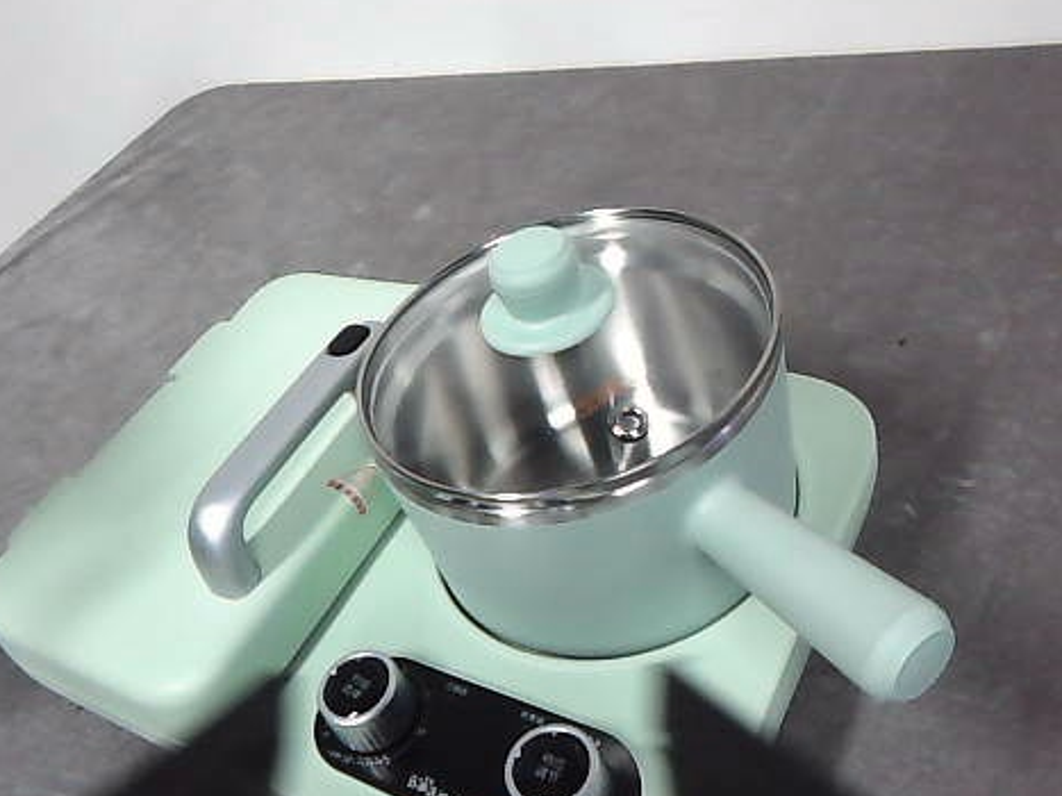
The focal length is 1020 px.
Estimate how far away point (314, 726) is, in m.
0.397
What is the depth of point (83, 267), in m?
0.877
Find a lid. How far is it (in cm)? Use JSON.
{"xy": [587, 355], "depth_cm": 36.9}
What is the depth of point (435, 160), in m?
0.807
